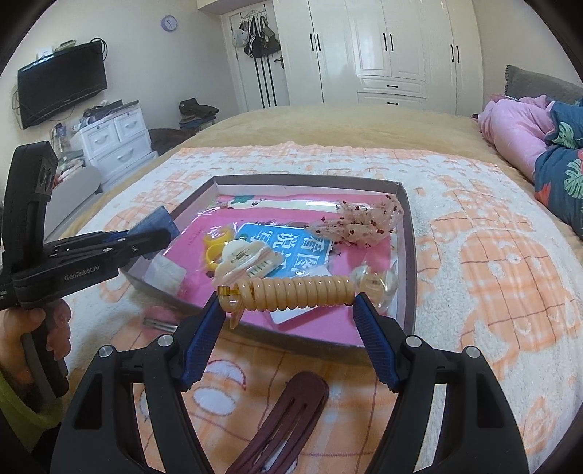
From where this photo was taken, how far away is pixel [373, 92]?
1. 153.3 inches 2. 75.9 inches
2
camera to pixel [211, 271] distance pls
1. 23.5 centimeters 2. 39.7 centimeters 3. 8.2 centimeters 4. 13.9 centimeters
1
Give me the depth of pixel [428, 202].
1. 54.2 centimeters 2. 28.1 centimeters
2
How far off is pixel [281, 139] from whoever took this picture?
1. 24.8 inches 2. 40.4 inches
1
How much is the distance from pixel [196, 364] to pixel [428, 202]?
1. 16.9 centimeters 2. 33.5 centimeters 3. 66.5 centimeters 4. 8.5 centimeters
2
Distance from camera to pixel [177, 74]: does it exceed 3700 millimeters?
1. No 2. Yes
1
